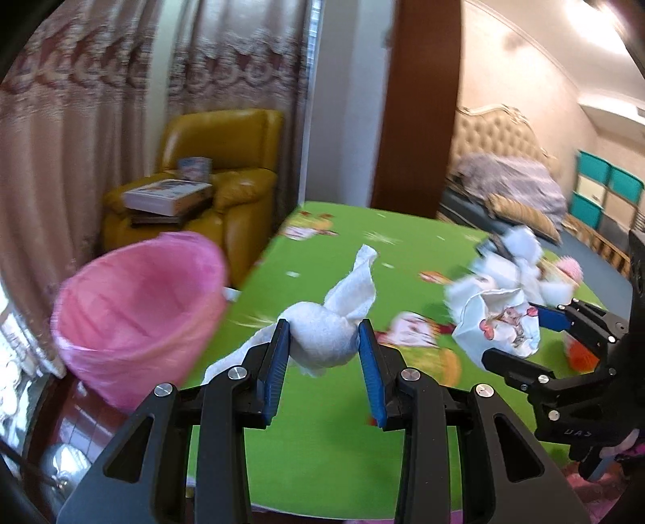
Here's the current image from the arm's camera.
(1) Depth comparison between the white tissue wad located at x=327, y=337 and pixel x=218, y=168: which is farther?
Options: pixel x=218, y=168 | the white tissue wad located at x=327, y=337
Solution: pixel x=218, y=168
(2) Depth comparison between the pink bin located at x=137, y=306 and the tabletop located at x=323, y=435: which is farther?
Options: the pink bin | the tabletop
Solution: the pink bin
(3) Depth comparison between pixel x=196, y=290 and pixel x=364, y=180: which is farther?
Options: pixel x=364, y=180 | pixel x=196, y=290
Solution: pixel x=364, y=180
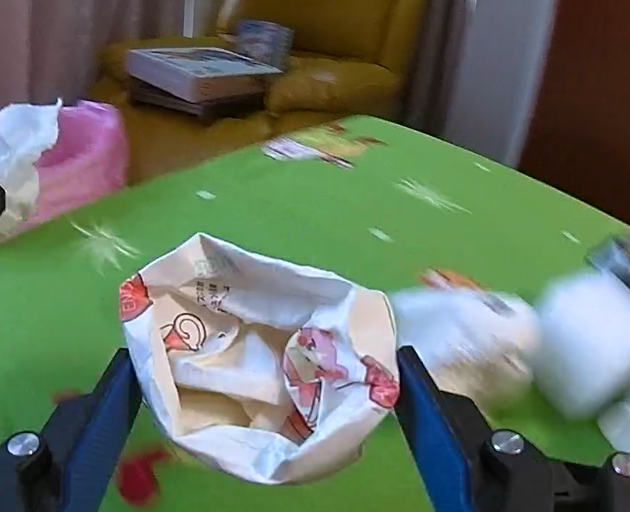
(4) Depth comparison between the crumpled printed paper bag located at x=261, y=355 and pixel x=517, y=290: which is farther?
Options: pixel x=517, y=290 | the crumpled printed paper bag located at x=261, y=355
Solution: pixel x=517, y=290
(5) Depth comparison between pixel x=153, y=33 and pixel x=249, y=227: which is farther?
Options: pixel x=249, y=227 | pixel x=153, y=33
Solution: pixel x=153, y=33
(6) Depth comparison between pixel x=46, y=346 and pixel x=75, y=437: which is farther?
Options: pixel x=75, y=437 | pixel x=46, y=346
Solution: pixel x=46, y=346
